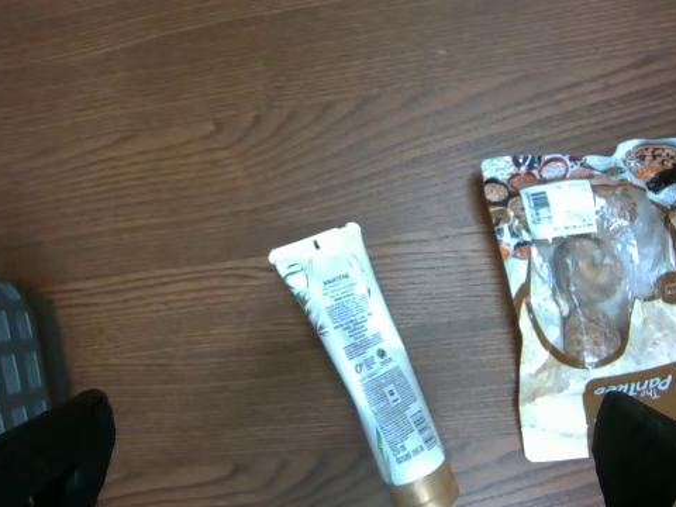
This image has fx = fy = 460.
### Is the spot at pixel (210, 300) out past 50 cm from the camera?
nope

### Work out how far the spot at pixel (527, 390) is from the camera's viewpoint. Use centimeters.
34.3 cm

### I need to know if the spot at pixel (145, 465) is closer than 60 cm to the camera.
yep

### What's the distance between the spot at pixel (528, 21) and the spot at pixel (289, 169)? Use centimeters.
23.5 cm

